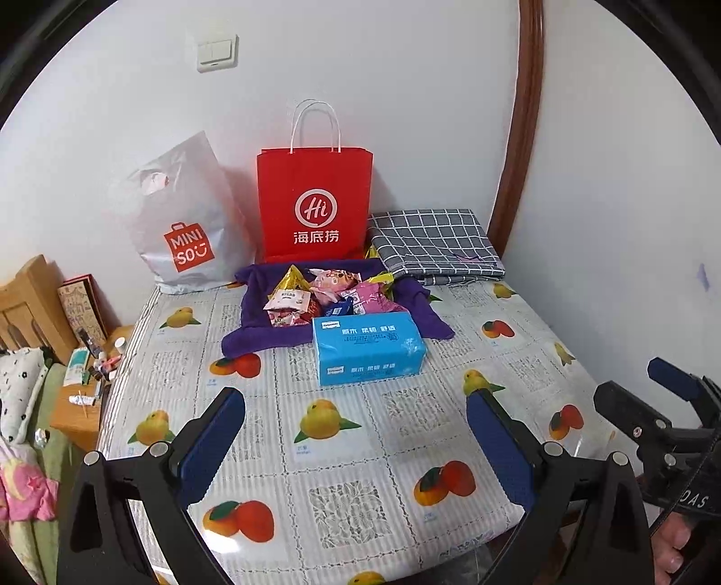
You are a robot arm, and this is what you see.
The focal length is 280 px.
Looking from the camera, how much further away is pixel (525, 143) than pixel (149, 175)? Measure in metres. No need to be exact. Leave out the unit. 0.25
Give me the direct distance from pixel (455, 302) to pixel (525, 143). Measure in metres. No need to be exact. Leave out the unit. 0.55
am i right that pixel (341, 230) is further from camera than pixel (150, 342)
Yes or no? yes
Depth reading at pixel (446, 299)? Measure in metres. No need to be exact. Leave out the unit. 0.58
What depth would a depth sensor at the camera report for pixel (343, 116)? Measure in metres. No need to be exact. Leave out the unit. 0.51
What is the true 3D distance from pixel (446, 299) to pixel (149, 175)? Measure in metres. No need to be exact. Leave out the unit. 0.64
